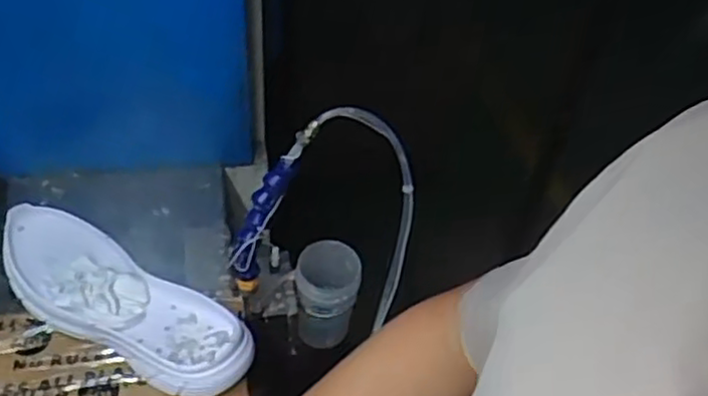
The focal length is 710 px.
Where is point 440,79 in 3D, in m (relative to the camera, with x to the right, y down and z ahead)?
(0.129, -0.177, 1.066)

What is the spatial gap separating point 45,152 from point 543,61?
782 millimetres

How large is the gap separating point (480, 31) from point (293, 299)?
47.7cm

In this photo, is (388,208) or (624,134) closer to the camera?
(388,208)

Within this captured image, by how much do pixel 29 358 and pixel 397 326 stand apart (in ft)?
1.222

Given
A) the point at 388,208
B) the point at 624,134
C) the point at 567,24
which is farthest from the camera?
the point at 624,134

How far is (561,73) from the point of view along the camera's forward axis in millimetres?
1245

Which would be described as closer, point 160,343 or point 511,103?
point 160,343

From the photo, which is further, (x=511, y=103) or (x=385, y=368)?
(x=511, y=103)

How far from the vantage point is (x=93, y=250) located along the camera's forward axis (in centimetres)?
74.3

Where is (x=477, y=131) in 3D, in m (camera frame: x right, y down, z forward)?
(0.215, -0.116, 1.245)

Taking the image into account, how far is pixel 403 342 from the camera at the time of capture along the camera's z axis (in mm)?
509

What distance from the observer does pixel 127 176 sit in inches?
34.69

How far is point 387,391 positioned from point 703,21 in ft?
3.788

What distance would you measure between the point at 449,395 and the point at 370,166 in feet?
1.150

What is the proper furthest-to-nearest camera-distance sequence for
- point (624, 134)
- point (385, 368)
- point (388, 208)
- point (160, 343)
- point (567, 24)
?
point (624, 134) > point (567, 24) > point (388, 208) > point (160, 343) > point (385, 368)

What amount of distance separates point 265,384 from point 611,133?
2.920 ft

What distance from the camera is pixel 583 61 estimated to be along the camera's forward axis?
1.257m

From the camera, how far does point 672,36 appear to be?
1.321m

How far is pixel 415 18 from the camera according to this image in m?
0.897

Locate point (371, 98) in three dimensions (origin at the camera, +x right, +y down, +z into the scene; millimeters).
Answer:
(24, -142, 1016)

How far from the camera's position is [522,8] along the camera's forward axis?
1034 millimetres

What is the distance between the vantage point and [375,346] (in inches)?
20.23
